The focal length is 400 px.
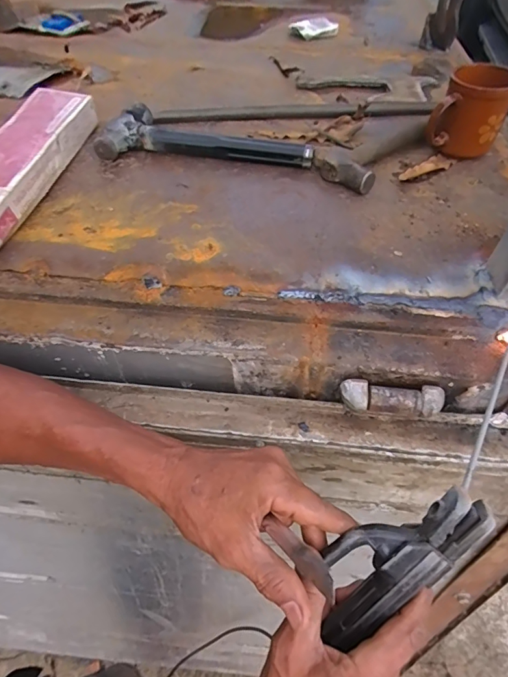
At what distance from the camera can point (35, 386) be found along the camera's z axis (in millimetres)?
322

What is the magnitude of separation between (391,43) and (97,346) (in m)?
0.978

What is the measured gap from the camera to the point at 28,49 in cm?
85.8

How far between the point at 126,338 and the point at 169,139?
0.316 meters

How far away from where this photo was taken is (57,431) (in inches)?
11.78

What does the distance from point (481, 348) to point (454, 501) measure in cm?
15.4

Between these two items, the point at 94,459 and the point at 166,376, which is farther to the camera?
the point at 166,376

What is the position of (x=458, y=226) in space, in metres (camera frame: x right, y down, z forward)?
(0.223, -0.122, 0.437)

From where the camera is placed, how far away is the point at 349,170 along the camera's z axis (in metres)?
0.467

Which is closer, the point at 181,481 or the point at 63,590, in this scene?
the point at 181,481

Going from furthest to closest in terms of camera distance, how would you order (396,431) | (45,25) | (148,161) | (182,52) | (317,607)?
(45,25) > (182,52) > (148,161) > (396,431) > (317,607)

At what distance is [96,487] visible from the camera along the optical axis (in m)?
0.424

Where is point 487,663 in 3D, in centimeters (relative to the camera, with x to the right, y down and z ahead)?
(67.4, 93.9, 115.9)

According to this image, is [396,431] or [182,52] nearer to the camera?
[396,431]

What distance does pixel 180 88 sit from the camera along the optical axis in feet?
2.339

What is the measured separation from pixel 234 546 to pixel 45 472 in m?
0.256

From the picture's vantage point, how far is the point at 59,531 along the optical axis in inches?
19.82

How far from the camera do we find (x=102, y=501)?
0.444 m

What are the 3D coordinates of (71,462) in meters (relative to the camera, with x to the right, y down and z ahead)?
(-0.139, 0.095, 0.307)

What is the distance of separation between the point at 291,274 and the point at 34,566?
0.568 meters

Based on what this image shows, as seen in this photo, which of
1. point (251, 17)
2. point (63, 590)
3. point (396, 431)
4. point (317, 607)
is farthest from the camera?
point (251, 17)

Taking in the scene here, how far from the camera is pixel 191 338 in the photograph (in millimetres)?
363

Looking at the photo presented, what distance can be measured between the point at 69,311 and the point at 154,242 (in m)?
0.110
